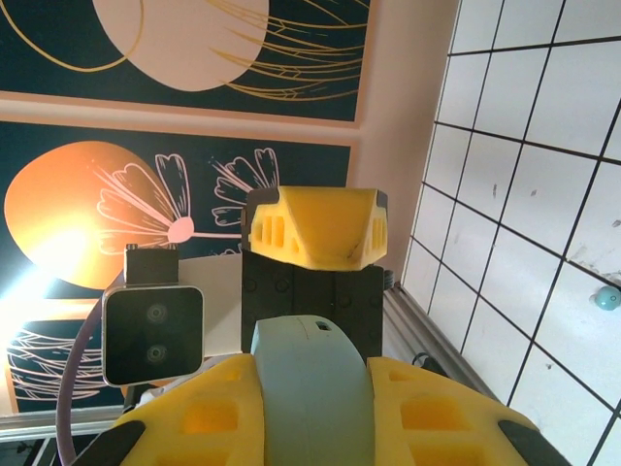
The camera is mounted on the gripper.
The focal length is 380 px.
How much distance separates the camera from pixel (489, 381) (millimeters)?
About 486 millimeters from the camera.
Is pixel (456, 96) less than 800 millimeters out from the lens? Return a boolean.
true
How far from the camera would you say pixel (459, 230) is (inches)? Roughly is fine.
22 inches, roughly.
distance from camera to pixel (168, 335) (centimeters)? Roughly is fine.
Maybe 17 centimeters.
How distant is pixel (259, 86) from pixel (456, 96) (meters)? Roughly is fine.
It comes to 0.31 meters.
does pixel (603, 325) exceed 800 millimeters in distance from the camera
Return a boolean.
false
